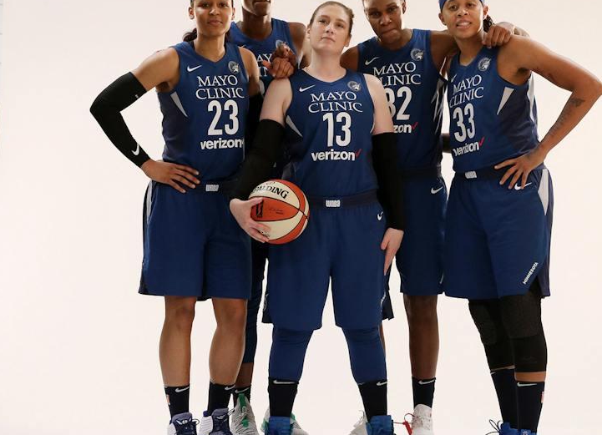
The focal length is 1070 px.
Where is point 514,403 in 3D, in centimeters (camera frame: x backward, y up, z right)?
(-329, -57, 65)

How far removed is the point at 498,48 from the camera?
318 cm

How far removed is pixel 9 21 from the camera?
4.88 meters

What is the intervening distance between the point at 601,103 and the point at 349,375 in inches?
69.9

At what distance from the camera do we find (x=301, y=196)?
3.02 meters

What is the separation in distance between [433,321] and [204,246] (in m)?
0.78

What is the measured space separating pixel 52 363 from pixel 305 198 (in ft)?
6.09

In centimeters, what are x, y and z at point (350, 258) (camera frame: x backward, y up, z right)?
(-313, -12, 14)

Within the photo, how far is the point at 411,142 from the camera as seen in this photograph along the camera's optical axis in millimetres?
3400

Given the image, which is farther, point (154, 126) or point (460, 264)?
point (154, 126)

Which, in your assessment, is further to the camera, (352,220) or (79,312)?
(79,312)

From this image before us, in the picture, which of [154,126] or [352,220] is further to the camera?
[154,126]

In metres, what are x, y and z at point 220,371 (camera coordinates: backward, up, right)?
(-3.32, -0.48, -0.25)

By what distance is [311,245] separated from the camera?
312cm

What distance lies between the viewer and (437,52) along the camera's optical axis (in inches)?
135

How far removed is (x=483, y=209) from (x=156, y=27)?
7.62 ft

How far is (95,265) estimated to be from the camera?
15.4 feet

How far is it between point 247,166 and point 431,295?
768mm

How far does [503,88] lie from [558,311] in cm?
190

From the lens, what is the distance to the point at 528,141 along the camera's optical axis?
10.5ft

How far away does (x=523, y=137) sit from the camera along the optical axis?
319cm
